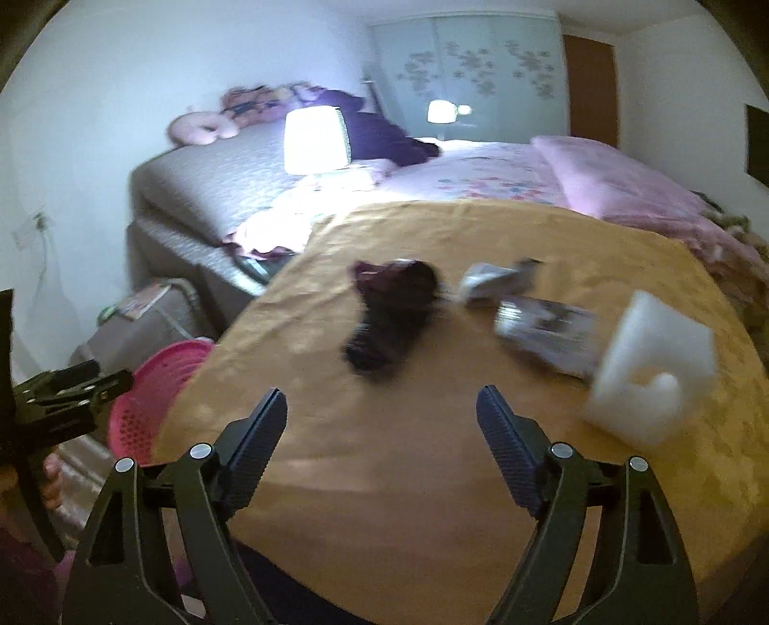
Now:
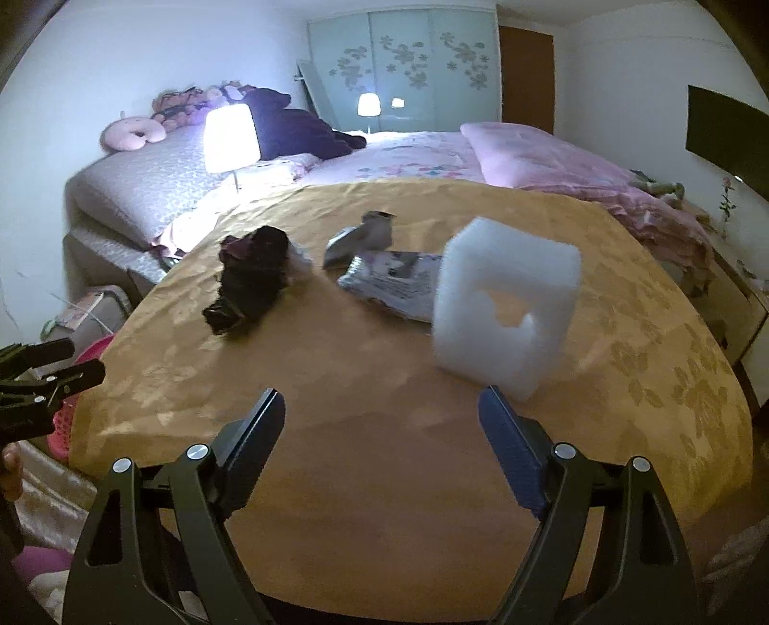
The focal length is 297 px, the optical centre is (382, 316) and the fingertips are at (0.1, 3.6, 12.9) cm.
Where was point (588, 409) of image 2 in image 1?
[685, 459]
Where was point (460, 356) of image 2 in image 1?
[610, 416]
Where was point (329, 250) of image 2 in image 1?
[474, 289]
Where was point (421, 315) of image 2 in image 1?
[572, 371]
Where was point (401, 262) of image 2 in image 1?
[551, 314]
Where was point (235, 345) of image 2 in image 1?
[380, 388]
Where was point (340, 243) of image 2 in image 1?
[486, 285]
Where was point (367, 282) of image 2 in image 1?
[528, 336]
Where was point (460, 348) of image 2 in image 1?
[613, 409]
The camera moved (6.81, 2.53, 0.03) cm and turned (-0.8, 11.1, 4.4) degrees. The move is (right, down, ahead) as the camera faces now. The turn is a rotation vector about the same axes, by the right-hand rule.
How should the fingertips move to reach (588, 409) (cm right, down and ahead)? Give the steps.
In image 1: (685, 459)
Lens distortion: too large to triangulate
Depth by eye ≈ 13.5 cm
Right of the camera ≈ 12.0 cm
Down from the camera ≈ 5.4 cm
From the fingertips = (right, down, depth) − fingertips = (12.0, 5.4, 13.5) − (0.1, 3.6, 12.9) = (11.9, 1.8, 0.6) cm
Would closing now pinch that exact spot? no
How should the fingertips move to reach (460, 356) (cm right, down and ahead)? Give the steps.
In image 1: (610, 416)
Lens distortion: too large to triangulate
Depth by eye ≈ 15.0 cm
Right of the camera ≈ 4.1 cm
Down from the camera ≈ 2.1 cm
From the fingertips = (right, down, depth) − fingertips = (4.1, 2.1, 15.0) − (0.1, 3.6, 12.9) = (4.0, -1.5, 2.1) cm
Would closing now pinch that exact spot? no
